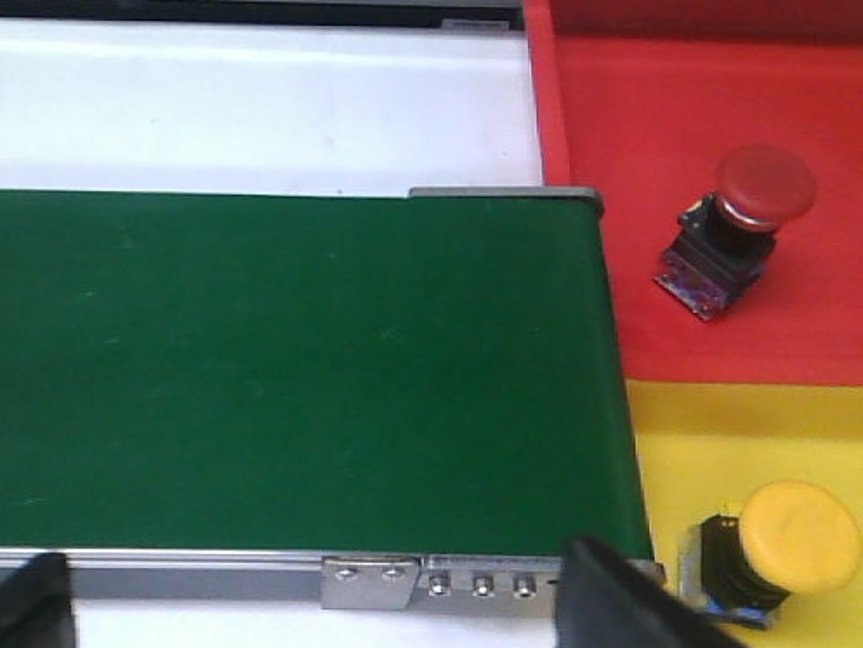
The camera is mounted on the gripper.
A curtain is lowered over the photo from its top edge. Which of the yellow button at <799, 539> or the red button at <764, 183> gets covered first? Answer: the red button
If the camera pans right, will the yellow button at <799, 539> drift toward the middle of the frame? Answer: yes
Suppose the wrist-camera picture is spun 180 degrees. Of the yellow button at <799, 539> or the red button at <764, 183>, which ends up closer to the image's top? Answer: the yellow button
